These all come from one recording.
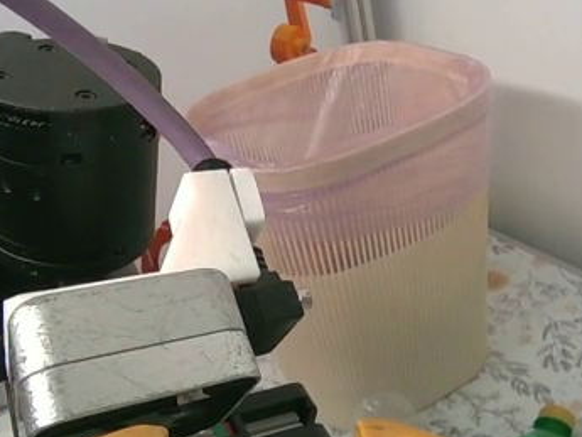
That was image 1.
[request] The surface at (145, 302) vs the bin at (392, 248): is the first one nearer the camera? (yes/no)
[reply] Yes
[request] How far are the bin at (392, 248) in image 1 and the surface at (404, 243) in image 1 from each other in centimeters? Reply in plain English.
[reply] In the real scene, the bin at (392, 248) in image 1 and the surface at (404, 243) in image 1 are separated by 1.1 centimeters, point to point.
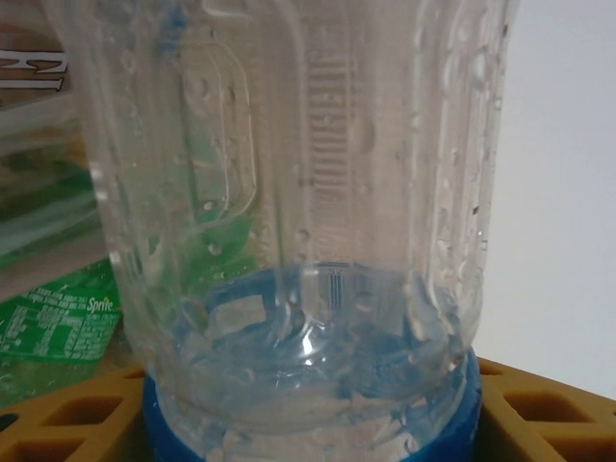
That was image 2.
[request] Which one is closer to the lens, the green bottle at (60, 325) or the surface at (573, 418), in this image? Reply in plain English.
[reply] Comparing the green bottle at (60, 325) with the surface at (573, 418), the nearer to the camera is the surface at (573, 418).
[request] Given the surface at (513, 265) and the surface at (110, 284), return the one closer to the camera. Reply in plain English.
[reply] In the depth comparison of the surface at (513, 265) and the surface at (110, 284), the closer one is the surface at (110, 284).
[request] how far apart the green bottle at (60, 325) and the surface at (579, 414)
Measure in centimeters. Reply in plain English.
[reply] Taking depth into account, the green bottle at (60, 325) and the surface at (579, 414) are 15.2 centimeters apart.
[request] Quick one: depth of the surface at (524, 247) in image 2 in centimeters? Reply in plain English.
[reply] The surface at (524, 247) in image 2 lies at roughly 34.4 centimeters from the camera.
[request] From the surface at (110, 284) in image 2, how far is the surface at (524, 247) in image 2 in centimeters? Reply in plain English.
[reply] The surface at (524, 247) in image 2 lies at a distance from the surface at (110, 284) in image 2 of about 33.8 centimeters.
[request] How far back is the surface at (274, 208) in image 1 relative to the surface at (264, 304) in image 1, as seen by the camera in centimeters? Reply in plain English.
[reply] The surface at (274, 208) in image 1 is farther from the camera than the surface at (264, 304) in image 1 by 37.1 centimeters.
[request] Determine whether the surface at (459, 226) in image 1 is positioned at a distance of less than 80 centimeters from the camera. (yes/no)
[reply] Yes
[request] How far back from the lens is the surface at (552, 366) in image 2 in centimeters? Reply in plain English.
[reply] Along the camera's viewing axis, the surface at (552, 366) in image 2 is 37.2 centimeters out.
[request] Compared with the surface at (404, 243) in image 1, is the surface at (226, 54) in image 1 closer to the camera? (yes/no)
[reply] No
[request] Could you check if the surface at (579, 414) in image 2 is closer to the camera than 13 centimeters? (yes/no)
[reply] Yes
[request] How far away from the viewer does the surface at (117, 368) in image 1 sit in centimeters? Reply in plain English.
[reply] The range from the camera to the surface at (117, 368) in image 1 is 11.4 centimeters.
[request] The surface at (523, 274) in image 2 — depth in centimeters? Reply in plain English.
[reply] The range from the camera to the surface at (523, 274) in image 2 is 35.3 centimeters.
